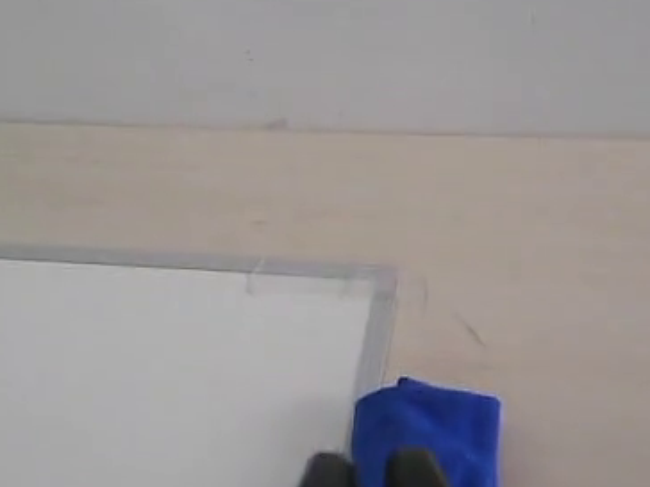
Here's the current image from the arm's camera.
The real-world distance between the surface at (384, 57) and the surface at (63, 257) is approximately 28.7 centimetres.
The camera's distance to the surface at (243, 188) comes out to 70.3 centimetres.
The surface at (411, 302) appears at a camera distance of 58.6 centimetres.
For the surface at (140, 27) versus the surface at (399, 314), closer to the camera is the surface at (399, 314).
